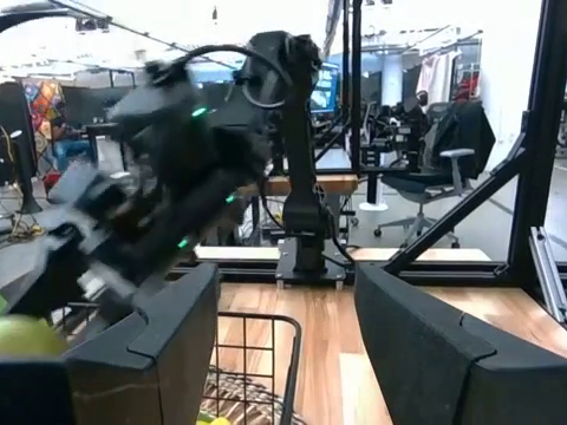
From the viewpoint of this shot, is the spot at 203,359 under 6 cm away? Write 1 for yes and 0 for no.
0
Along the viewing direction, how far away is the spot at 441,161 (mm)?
2859
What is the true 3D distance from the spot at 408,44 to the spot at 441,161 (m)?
2.373
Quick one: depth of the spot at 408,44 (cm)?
458.3
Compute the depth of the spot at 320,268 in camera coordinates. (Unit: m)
0.722
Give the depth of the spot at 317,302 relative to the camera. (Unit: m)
0.658
